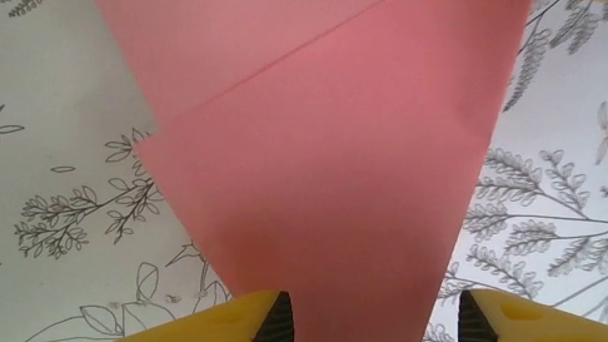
Determine if the end effector, advanced 30 mm along its pointing direction, would still be short of the pink paper seen at [319, 182]. (yes/no)
Yes.
In which lateral direction, left or right, does the pink paper seen at [319, 182] sit relative to the gripper?
Left!
